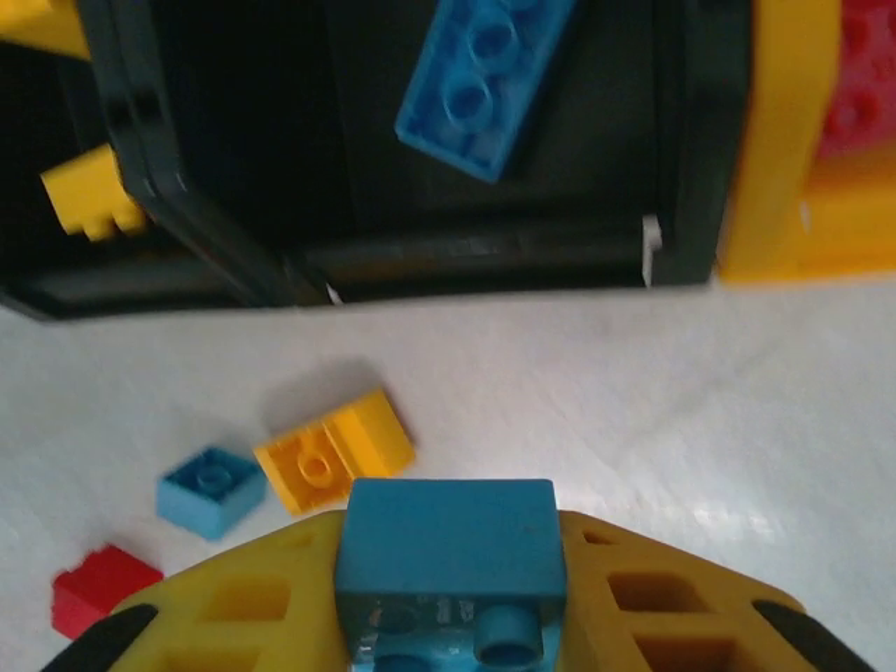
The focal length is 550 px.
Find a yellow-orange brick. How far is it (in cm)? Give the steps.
Location: (333, 451)
Edges: (273, 487), (401, 425)
Apparent size = sqrt((401 - 273)^2 + (487 - 425)^2) = 142 px
True size ≈ 5.7 cm
Distance from the camera = focal length * true size / apparent size = 550 * 5.7 / 142 = 22.1 cm
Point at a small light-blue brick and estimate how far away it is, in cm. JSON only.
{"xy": [212, 490], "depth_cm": 22.2}
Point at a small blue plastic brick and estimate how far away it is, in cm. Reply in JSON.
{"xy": [448, 562], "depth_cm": 6.9}
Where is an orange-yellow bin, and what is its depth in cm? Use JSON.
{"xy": [784, 140], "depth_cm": 9.2}
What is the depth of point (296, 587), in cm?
6.8
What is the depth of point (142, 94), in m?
0.12
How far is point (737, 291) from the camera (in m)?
0.16
